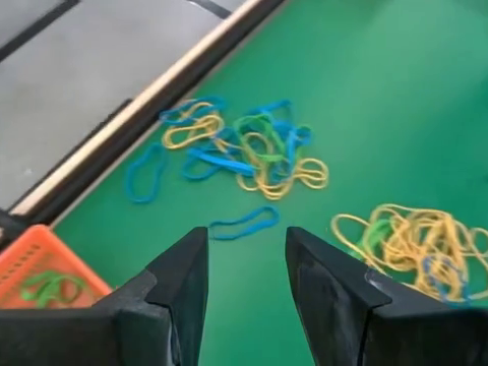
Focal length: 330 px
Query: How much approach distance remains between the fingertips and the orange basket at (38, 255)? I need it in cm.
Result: Approximately 16.9 cm.
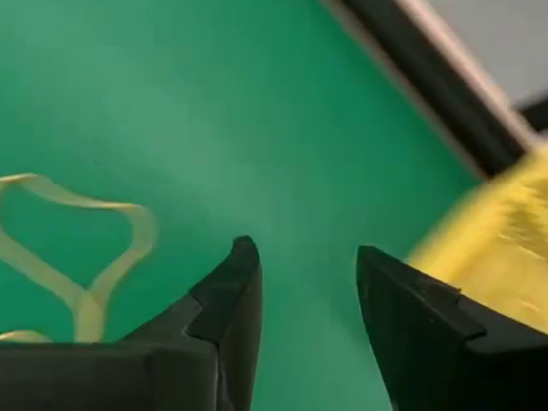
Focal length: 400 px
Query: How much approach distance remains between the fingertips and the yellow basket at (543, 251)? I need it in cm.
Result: Approximately 9.7 cm.
